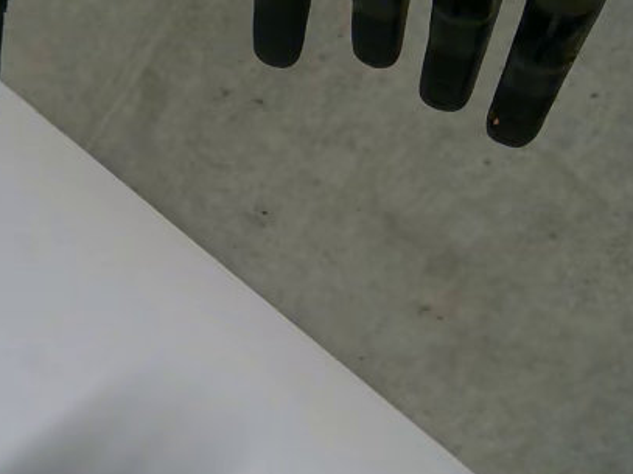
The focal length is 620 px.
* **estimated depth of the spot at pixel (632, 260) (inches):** 24.7
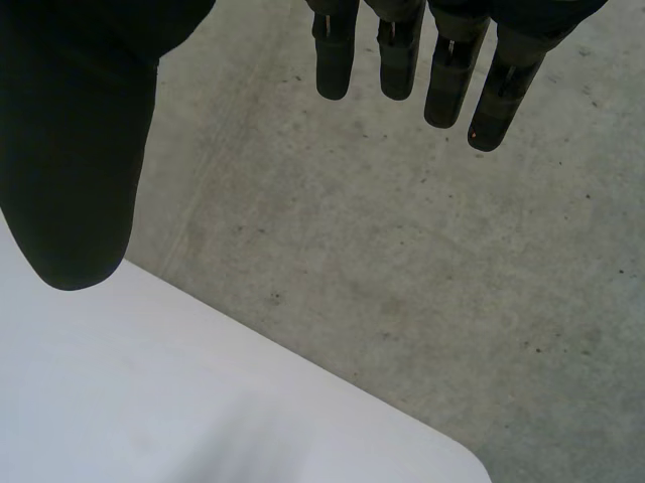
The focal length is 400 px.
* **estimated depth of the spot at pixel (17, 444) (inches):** 12.3
